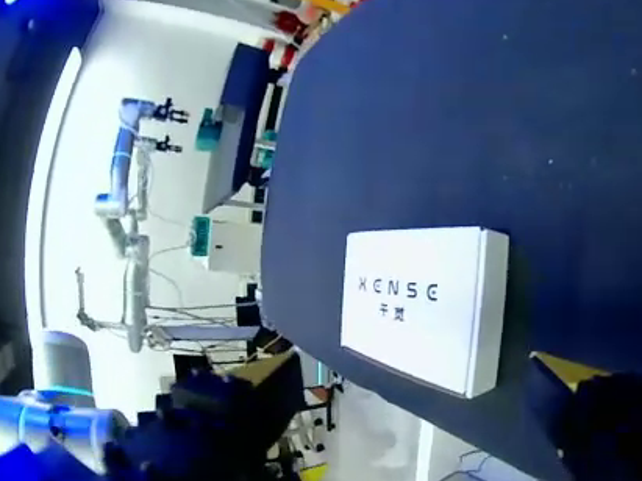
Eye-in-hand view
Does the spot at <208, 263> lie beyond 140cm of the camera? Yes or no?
Yes.
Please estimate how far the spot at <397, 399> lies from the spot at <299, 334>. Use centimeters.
29
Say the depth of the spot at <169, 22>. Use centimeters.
270
